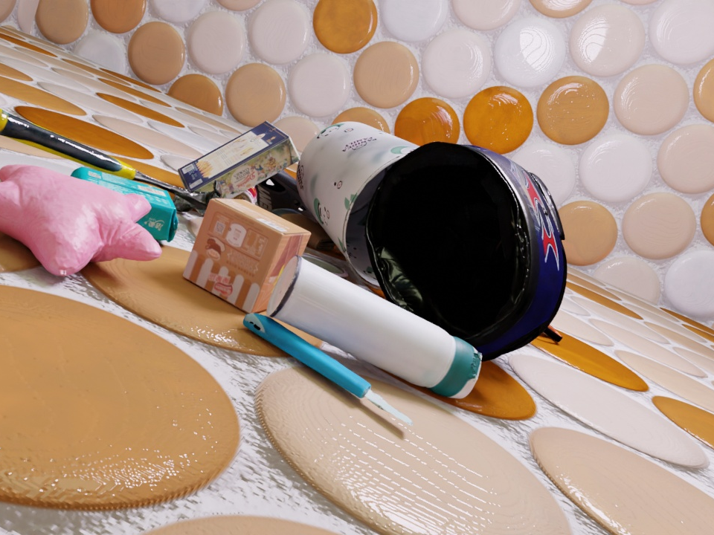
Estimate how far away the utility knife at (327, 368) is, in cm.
62.6
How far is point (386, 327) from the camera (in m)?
0.65
